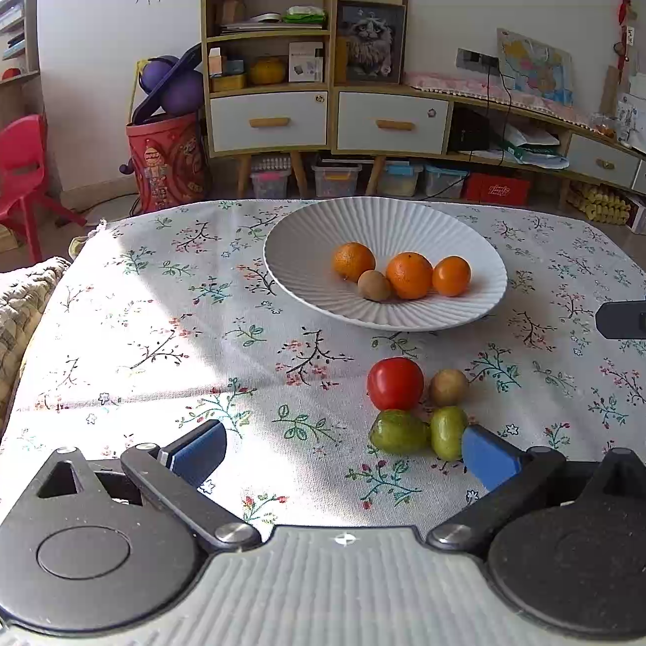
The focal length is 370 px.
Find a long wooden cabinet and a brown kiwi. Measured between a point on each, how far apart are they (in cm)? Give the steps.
Long wooden cabinet: pixel (381, 119), depth ≈ 102.3 cm
Brown kiwi: pixel (374, 285), depth ≈ 29.8 cm
Offset in the image plane ≈ 66.3 cm
Depth offset = 102.3 − 29.8 = 72.5 cm
Distance = √(offset in the image plane² + depth offset²) = √(66.3² + 72.5²) = 98.2 cm
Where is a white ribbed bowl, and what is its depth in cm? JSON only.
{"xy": [305, 233], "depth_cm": 34.4}
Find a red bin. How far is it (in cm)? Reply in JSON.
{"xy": [167, 159], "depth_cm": 99.5}
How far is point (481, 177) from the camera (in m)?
1.25
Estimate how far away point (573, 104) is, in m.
1.19
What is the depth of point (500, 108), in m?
1.02
